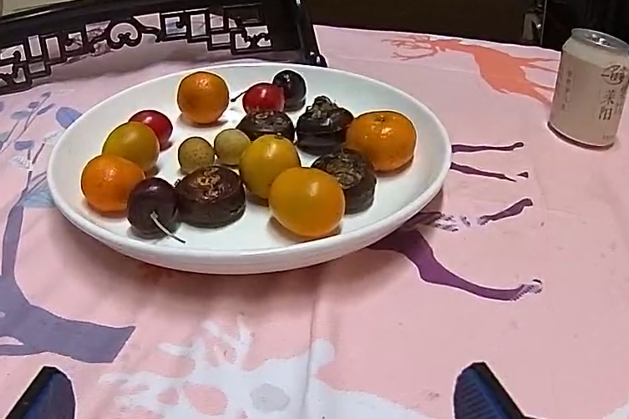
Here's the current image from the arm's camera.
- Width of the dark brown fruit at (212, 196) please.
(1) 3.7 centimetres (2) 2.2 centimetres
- (1) 3.7 centimetres
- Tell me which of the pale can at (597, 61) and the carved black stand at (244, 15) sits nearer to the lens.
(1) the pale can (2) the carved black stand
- (1) the pale can
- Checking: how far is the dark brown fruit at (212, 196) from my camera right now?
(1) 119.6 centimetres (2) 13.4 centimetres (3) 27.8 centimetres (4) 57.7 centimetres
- (3) 27.8 centimetres
